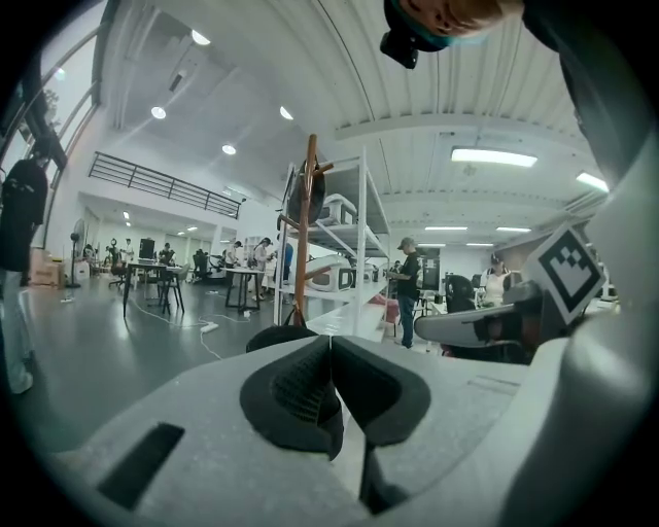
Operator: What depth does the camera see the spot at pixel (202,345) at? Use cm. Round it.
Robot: 125 cm.
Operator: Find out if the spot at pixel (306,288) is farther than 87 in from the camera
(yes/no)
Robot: No.
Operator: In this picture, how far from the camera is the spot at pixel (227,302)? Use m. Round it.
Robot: 2.61 m.
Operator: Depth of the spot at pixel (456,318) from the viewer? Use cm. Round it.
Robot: 11 cm.
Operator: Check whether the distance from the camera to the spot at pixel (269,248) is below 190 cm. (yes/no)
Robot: No.
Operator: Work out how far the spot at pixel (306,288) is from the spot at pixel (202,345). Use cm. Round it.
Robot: 140 cm.
